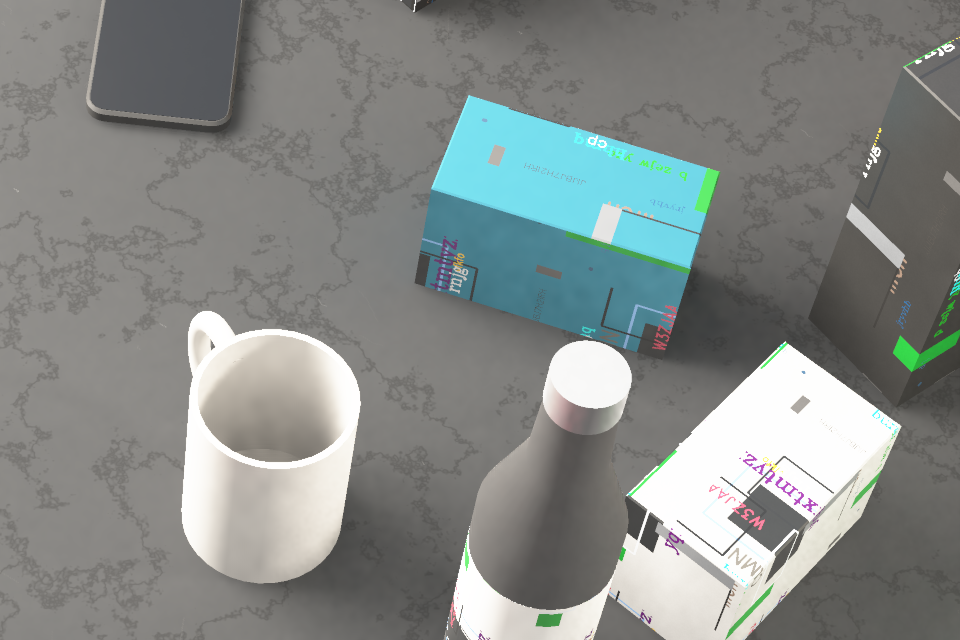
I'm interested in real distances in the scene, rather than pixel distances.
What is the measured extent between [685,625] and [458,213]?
217 mm

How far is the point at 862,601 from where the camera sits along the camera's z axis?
3.909 feet

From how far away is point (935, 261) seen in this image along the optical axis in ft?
3.881

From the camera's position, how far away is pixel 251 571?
3.773 feet

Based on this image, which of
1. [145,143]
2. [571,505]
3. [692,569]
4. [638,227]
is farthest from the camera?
[145,143]

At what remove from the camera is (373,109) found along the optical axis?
1.329m

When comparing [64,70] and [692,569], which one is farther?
[64,70]

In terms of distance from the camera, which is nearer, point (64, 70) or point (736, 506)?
point (736, 506)

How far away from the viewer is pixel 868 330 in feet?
4.095

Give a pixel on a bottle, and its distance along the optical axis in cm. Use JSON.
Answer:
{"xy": [550, 513], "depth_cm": 99.8}

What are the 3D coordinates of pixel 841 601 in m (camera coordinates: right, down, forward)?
(0.162, 0.126, 1.190)

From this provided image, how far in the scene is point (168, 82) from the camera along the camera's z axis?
1312 mm

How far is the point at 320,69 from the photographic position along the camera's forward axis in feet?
4.399

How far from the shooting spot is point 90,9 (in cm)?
134.5

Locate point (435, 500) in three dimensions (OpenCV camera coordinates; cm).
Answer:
(-2.0, 8.1, 119.5)

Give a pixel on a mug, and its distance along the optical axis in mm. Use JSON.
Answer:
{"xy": [272, 422], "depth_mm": 1178}

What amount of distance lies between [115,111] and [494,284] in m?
0.208

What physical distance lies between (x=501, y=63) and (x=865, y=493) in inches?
12.33

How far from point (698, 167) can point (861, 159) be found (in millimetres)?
147
